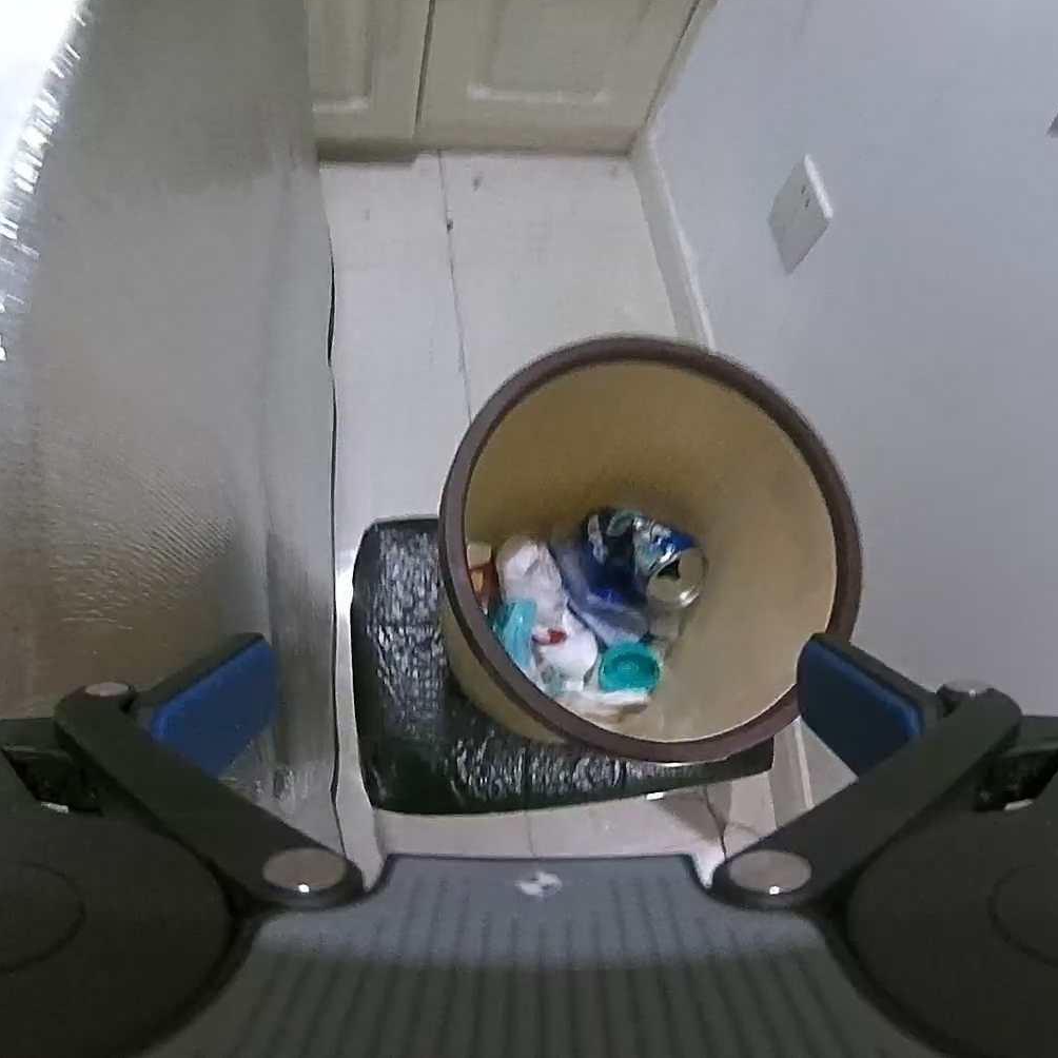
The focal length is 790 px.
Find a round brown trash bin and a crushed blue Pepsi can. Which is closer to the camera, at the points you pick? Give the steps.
Round brown trash bin: pixel (664, 428), depth ≈ 52.6 cm
Crushed blue Pepsi can: pixel (634, 552), depth ≈ 58.7 cm
Compare the depths: 52.6 < 58.7
Answer: round brown trash bin
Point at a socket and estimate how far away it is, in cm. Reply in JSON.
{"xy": [799, 219], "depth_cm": 77.8}
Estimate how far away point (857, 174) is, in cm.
67.6
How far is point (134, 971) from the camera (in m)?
0.044
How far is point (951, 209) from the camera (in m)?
0.557
